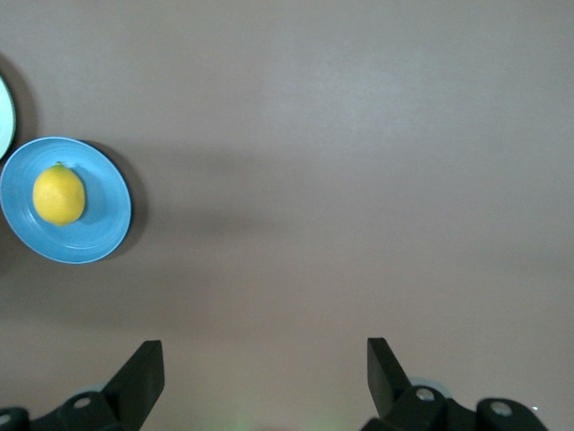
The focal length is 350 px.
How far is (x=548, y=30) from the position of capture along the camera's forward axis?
1.575 feet

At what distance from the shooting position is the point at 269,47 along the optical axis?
1.609 feet

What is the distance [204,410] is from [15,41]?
0.673 m

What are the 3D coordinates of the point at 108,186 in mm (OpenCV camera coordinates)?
(-280, -47, 534)

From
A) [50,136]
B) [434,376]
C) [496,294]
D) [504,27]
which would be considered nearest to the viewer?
[504,27]

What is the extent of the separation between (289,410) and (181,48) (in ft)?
2.096

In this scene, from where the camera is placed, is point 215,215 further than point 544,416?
No

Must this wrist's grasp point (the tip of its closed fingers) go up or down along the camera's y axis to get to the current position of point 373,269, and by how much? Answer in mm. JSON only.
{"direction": "down", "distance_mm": 27}

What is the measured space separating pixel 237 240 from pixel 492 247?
0.416 meters

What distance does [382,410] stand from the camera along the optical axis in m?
0.123

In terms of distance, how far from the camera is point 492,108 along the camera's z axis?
0.507 meters

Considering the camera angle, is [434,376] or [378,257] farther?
[434,376]

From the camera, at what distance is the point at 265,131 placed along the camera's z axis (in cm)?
52.0

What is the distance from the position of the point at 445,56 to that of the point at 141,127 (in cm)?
45.6

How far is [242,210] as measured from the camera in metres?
0.550

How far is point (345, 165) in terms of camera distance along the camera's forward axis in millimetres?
531

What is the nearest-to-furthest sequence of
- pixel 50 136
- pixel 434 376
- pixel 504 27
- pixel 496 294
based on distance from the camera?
pixel 504 27 → pixel 50 136 → pixel 496 294 → pixel 434 376

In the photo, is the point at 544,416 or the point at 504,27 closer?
the point at 504,27

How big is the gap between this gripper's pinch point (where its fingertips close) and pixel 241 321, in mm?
456

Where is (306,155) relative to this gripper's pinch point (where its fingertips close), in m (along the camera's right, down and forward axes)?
(0.037, -0.153, 0.364)

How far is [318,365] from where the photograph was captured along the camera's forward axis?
0.618 m

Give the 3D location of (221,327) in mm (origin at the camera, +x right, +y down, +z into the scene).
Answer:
(-118, 192, 602)

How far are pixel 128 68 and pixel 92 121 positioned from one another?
0.097 metres

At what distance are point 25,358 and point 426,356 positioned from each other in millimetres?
721

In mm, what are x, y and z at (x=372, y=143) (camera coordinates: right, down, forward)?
(126, -111, 522)

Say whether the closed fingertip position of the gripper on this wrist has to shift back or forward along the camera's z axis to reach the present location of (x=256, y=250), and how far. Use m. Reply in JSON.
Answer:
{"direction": "forward", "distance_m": 0.402}

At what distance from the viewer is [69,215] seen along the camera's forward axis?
50.0 centimetres
